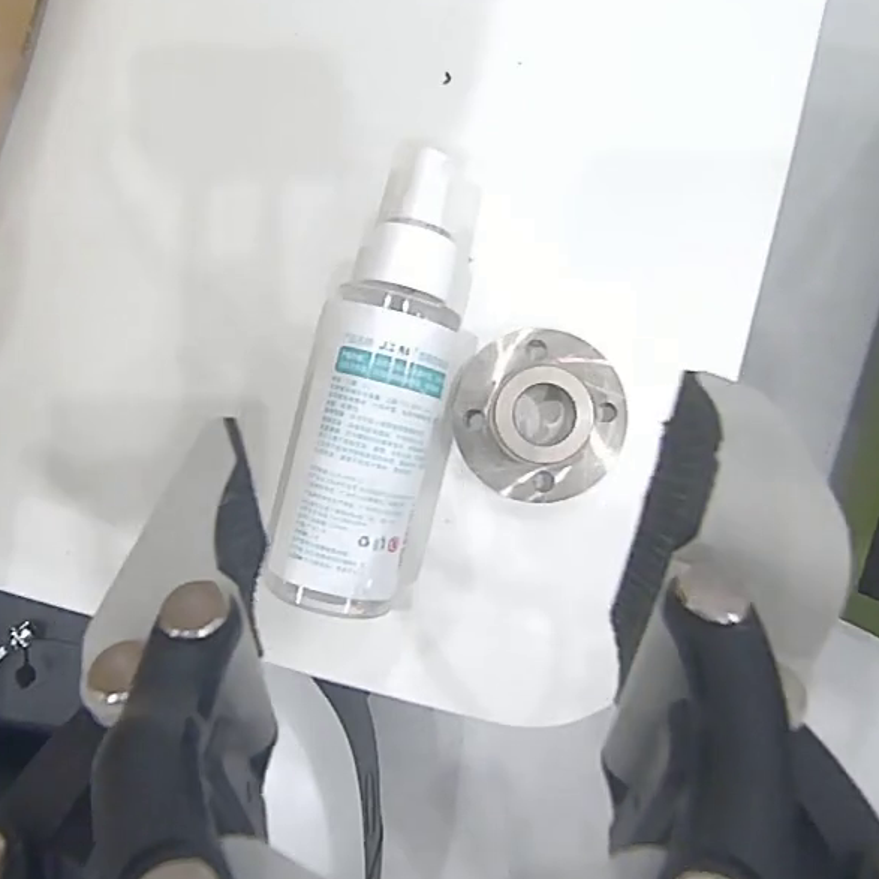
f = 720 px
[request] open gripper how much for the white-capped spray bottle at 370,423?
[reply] Around 4.0 cm.
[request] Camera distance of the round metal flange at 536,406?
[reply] Around 21.9 cm.
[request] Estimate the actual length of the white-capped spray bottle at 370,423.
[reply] Around 14.0 cm.
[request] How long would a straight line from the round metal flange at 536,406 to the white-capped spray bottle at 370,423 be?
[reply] Around 5.2 cm.
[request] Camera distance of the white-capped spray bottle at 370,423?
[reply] Around 20.1 cm.
